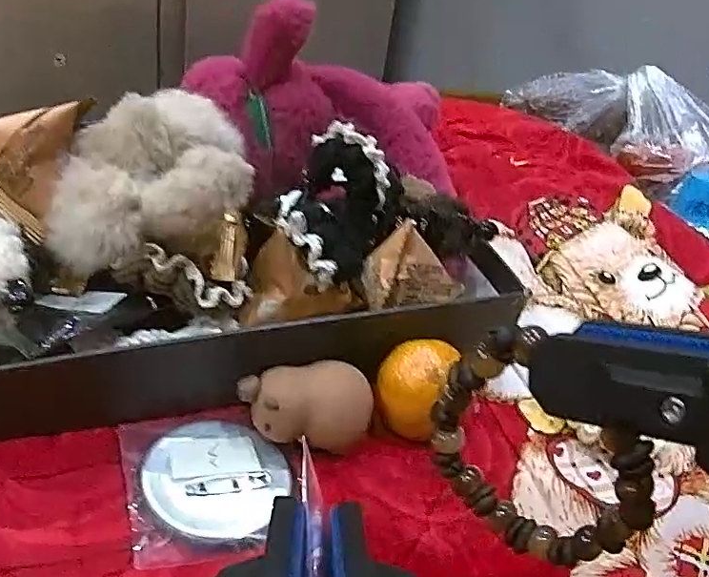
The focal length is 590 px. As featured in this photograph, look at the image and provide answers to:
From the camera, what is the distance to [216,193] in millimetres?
199

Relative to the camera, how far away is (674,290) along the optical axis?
32.6 cm

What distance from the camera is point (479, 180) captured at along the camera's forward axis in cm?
41.0

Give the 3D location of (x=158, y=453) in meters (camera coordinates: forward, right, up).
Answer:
(0.198, -0.071, -0.059)

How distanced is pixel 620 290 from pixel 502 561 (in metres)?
0.20

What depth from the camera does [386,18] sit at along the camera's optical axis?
1.20 meters

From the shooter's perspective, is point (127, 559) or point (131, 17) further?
point (131, 17)

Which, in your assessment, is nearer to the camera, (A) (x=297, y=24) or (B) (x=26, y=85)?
(A) (x=297, y=24)

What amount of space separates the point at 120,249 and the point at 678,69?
31.65 inches

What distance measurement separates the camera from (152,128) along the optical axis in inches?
8.78

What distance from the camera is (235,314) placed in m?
0.24

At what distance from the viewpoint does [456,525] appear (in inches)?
7.78

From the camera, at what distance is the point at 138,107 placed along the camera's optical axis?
8.81 inches

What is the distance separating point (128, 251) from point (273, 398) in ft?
0.26

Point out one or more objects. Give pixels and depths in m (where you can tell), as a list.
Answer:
- round silver badge [216, 483]: 0.192 m
- black tray [40, 392]: 0.185 m
- orange [416, 387]: 0.215 m
- brown squishy toy [316, 406]: 0.201 m
- bracelet [516, 521]

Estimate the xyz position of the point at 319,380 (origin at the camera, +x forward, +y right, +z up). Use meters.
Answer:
(0.207, -0.012, -0.033)

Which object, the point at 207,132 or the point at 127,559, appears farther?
the point at 207,132

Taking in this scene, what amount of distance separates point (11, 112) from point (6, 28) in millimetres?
176
